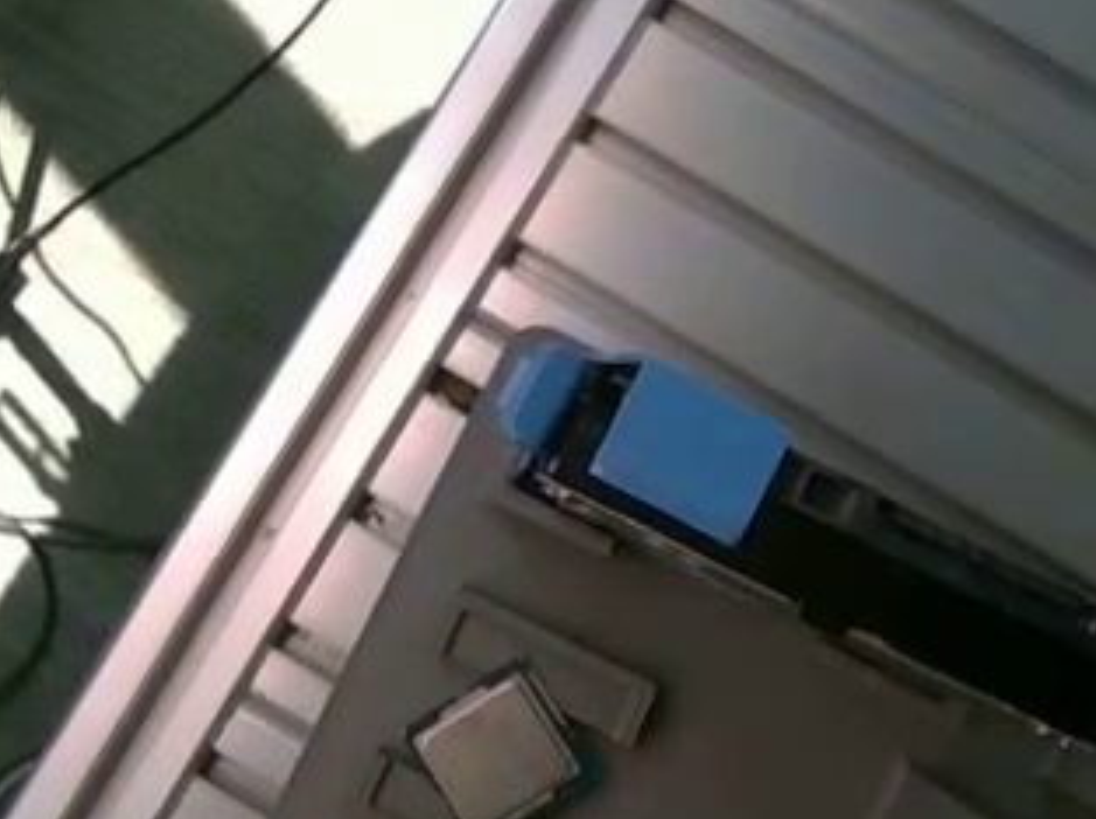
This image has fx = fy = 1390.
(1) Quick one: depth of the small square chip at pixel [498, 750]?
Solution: Estimated at 35.2 cm.
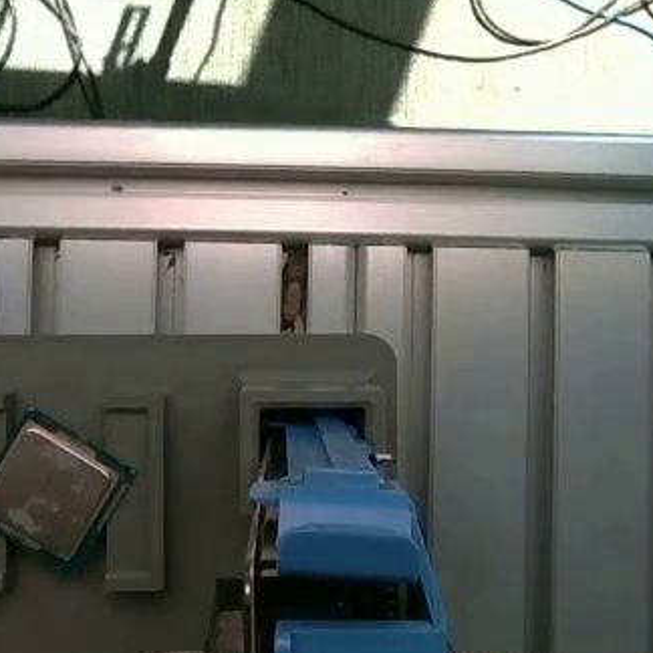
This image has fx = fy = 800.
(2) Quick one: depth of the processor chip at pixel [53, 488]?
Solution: Estimated at 23.2 cm.
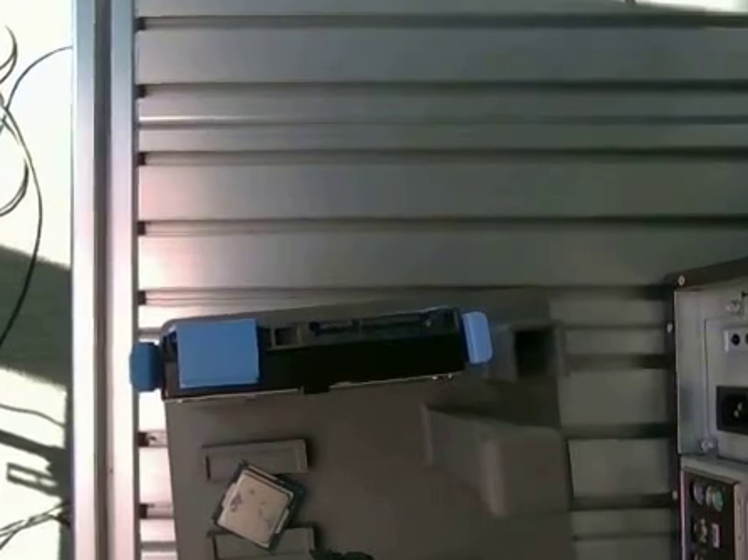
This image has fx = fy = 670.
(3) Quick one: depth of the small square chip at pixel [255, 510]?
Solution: Estimated at 35.1 cm.
